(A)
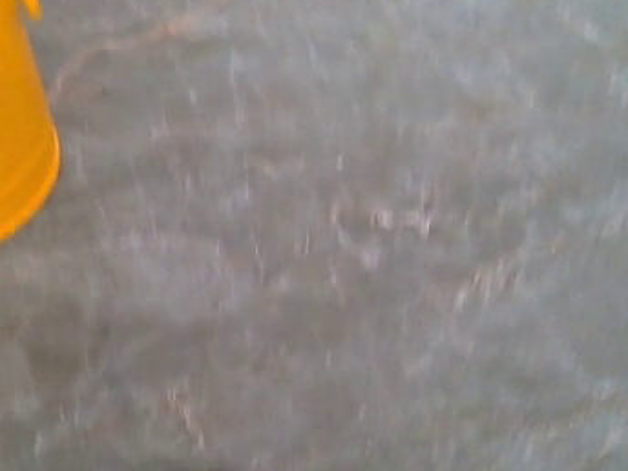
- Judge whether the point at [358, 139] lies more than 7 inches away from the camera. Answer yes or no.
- Yes.
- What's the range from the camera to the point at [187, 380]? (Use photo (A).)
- 8.7 inches.
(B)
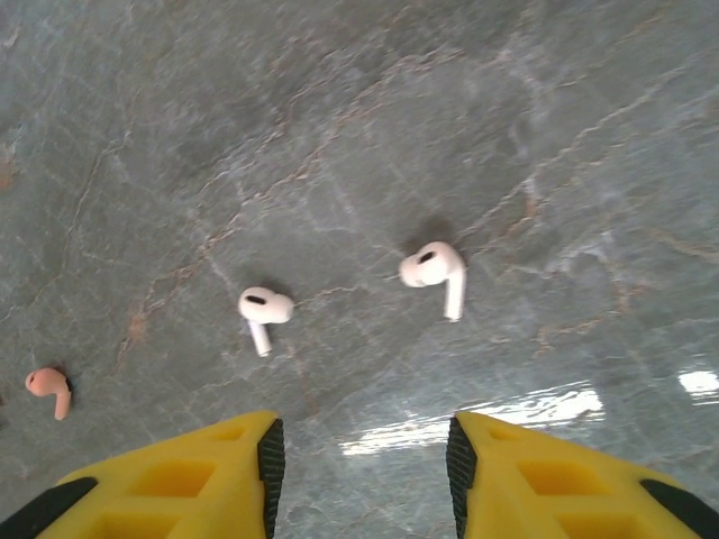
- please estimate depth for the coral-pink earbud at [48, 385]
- 9.4 inches.
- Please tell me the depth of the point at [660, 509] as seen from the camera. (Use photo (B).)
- 2.2 inches.
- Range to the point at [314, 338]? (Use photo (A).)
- 9.2 inches.
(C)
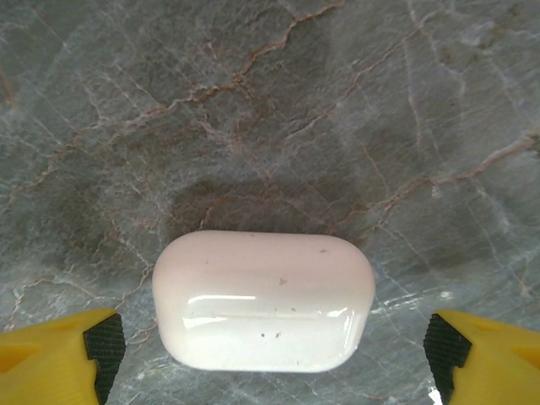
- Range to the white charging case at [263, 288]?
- 3.4 inches.
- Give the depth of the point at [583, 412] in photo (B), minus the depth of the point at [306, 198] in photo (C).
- 3.2 inches.
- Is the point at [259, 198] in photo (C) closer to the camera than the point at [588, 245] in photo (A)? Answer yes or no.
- Yes.
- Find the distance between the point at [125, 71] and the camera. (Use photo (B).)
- 7.3 inches.
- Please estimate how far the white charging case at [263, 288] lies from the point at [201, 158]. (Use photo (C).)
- 1.5 inches.
